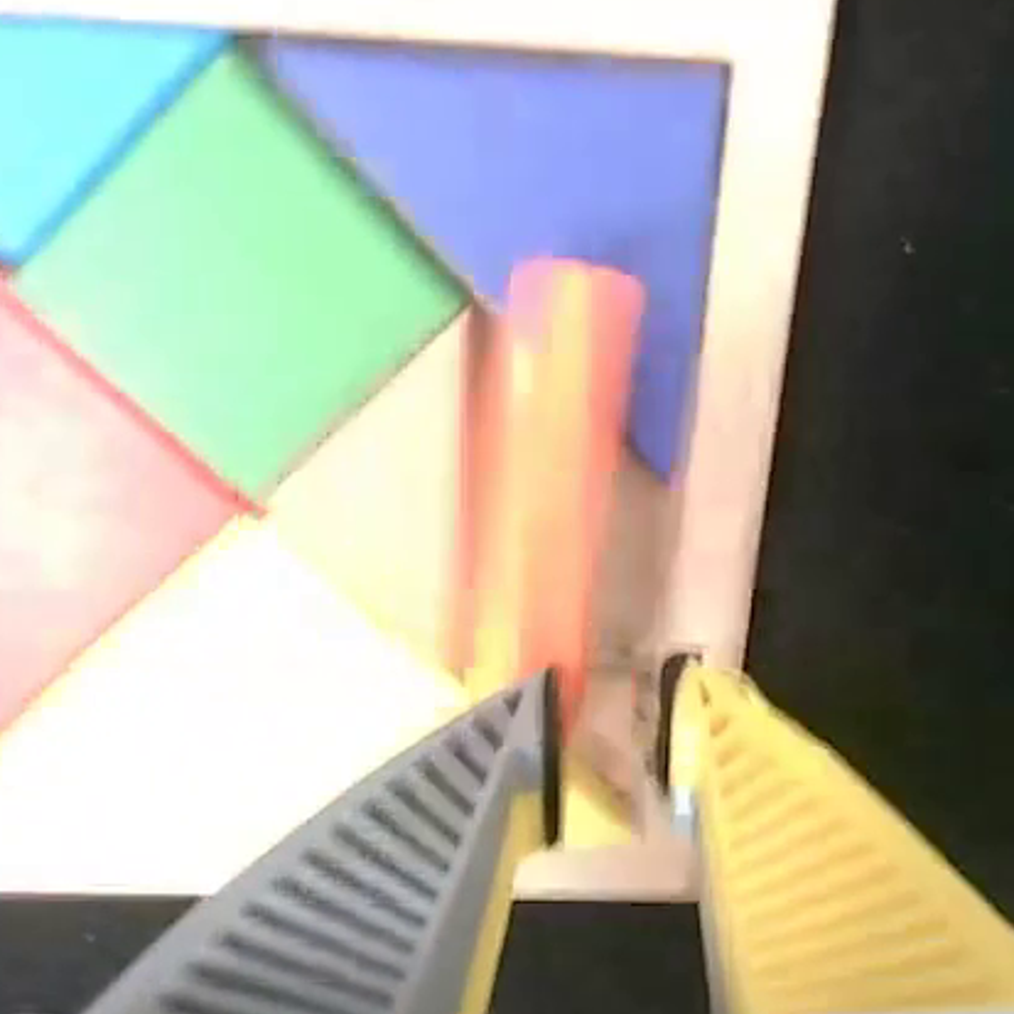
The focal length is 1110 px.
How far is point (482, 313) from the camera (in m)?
0.126
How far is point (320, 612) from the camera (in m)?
0.140
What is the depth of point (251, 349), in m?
0.127
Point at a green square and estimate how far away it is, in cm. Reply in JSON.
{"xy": [229, 278], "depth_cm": 12.4}
